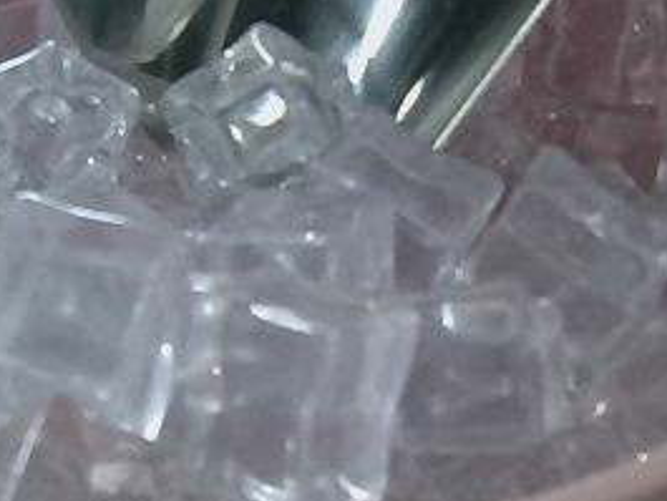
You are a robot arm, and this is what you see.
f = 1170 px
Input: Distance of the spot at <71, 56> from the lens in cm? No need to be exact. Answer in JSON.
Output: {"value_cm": 20}
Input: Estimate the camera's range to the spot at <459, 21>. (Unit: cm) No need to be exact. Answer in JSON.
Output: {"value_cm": 19}
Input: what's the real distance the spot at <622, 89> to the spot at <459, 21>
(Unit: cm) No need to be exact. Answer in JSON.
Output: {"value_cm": 4}
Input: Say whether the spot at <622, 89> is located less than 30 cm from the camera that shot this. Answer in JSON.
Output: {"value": true}
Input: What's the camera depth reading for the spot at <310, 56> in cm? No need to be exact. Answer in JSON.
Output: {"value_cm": 20}
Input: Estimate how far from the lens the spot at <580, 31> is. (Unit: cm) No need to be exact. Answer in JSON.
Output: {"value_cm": 22}
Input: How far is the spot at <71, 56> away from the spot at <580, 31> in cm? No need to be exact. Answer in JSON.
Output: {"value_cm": 9}
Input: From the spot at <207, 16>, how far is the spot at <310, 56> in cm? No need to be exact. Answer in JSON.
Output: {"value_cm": 2}
